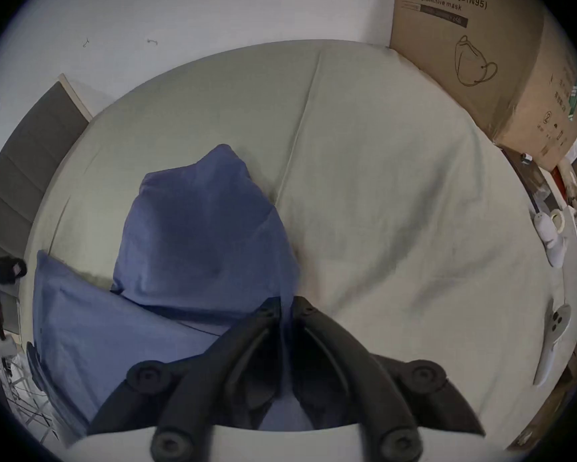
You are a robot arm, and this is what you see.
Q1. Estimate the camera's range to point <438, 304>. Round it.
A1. 12 cm

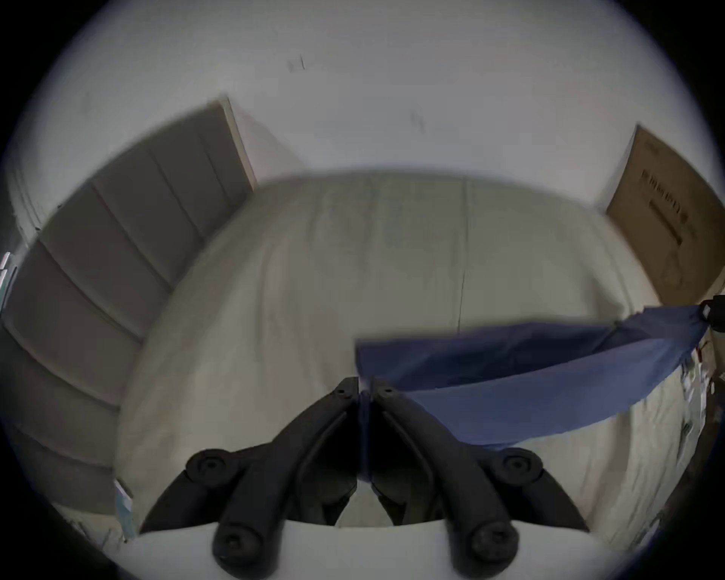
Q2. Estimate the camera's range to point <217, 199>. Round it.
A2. 52 cm

